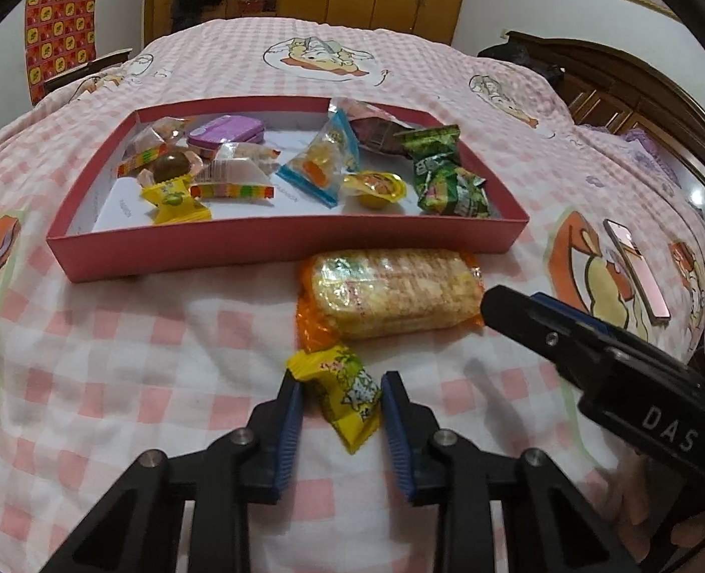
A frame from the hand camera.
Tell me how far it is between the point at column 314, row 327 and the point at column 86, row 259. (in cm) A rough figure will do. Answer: 12 centimeters
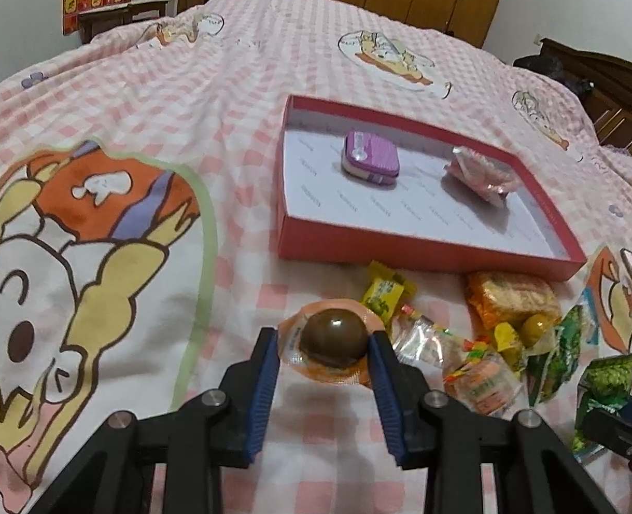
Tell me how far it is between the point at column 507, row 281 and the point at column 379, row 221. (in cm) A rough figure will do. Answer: 11 centimeters
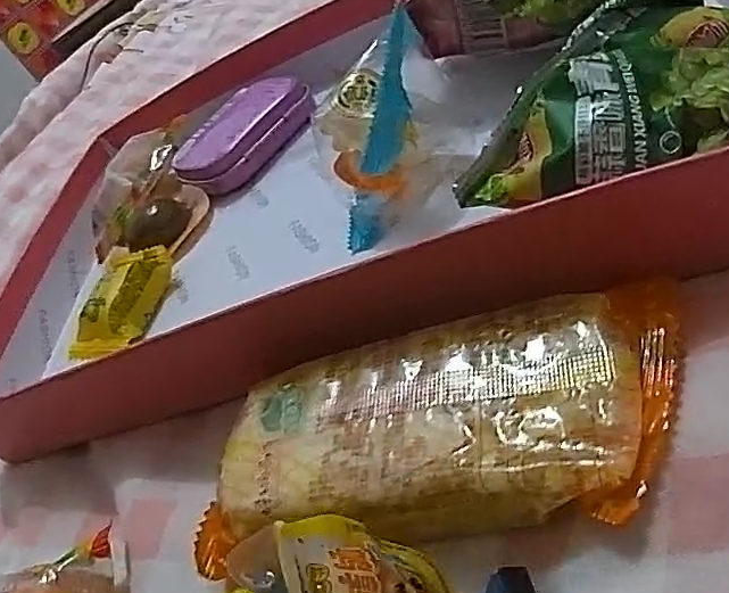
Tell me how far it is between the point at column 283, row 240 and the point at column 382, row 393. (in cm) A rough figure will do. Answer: 10 centimeters
